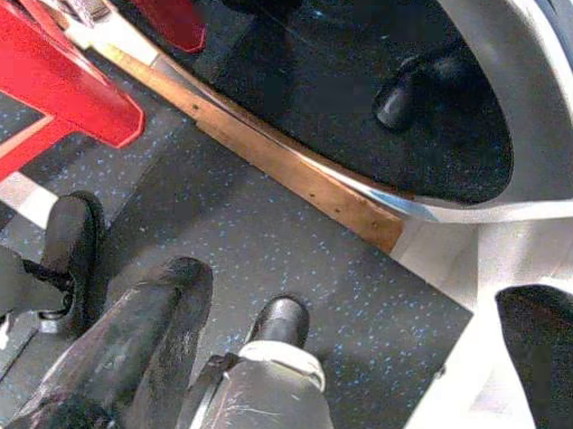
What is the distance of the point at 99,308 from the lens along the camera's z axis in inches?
24.13

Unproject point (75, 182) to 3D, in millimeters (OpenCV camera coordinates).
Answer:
(-289, -44, 613)

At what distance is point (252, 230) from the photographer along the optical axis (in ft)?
2.005

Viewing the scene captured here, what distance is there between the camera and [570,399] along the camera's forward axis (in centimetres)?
7.8

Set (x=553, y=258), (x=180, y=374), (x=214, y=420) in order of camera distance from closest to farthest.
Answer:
1. (x=180, y=374)
2. (x=214, y=420)
3. (x=553, y=258)

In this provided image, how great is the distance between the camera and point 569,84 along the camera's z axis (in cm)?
16.4

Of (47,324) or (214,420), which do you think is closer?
(214,420)

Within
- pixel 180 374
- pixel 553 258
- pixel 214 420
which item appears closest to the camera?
pixel 180 374

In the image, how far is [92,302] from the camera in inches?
24.14

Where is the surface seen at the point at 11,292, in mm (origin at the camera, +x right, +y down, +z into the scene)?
(-238, 67, 389)

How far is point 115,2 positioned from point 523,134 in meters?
0.427

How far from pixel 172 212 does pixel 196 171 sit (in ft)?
0.212

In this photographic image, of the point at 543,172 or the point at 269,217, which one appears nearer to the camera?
the point at 543,172

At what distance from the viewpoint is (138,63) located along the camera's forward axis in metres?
0.655

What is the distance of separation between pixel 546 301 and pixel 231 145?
1.952 feet

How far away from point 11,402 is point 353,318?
46.8cm

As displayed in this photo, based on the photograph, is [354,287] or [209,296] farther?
[354,287]

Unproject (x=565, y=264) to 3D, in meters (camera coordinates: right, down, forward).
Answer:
(0.284, 0.051, 0.463)

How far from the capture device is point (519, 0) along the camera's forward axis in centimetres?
14.4

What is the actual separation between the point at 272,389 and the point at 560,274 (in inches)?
15.11

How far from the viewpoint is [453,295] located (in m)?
0.645

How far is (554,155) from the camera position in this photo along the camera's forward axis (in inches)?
8.20

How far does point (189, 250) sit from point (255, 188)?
123 mm
